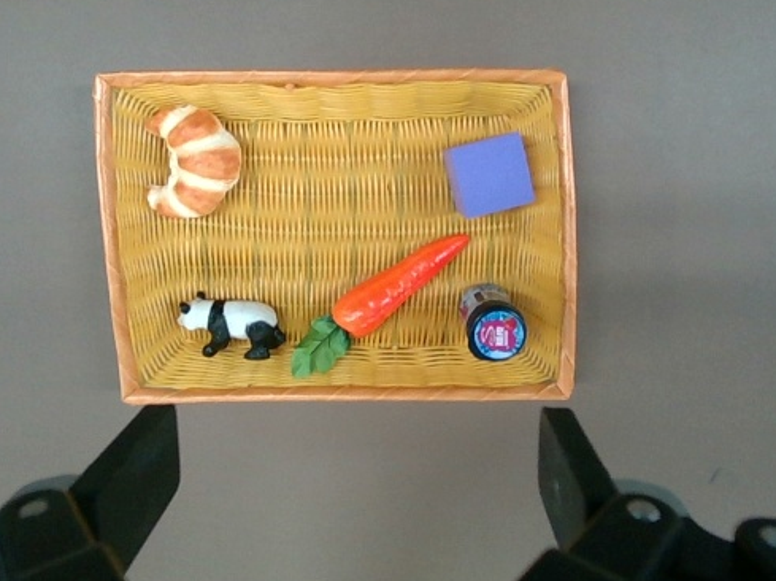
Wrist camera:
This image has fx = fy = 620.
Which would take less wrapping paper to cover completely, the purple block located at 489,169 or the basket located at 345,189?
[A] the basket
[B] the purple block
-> B
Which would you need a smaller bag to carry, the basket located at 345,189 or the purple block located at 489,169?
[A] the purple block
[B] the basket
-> A
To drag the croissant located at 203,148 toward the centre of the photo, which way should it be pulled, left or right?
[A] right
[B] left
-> A
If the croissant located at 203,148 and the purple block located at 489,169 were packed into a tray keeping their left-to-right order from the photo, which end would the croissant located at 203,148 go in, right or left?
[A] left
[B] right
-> A
